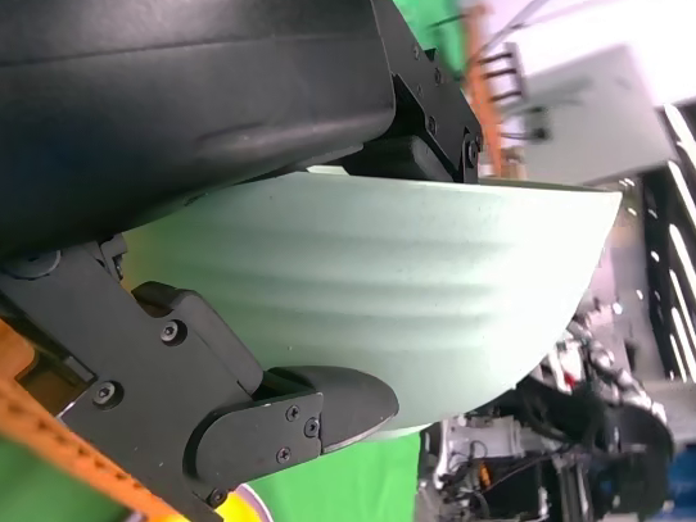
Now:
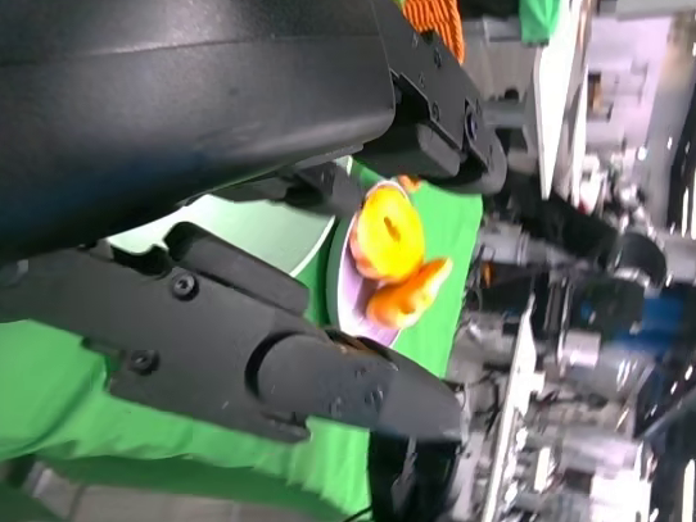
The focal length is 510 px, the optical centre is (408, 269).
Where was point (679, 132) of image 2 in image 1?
[646, 283]
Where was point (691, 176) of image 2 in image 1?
[670, 321]
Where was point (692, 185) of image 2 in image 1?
[675, 329]
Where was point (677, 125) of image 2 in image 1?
[640, 277]
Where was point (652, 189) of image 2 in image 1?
[638, 339]
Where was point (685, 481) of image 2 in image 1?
out of view
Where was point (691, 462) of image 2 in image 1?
out of view
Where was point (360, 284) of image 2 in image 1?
out of view
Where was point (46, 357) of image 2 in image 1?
out of view
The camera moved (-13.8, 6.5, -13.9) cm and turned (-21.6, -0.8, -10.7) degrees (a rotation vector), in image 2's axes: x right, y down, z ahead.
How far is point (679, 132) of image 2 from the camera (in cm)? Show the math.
In image 1: (646, 283)
Lens distortion: small
With the camera's turn undone = (646, 283) rotated by (21.6, 0.8, 10.7) degrees = (678, 133)
Shift in x = 678 - 679 = -1 px, too small to triangulate
Depth ≈ 495.4 cm
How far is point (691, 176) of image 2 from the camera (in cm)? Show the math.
In image 1: (670, 321)
Lens distortion: small
With the camera's turn undone = (670, 321) rotated by (21.6, 0.8, 10.7) degrees = (687, 177)
Shift in x = 687 - 691 = -4 px, too small to triangulate
Depth ≈ 487.8 cm
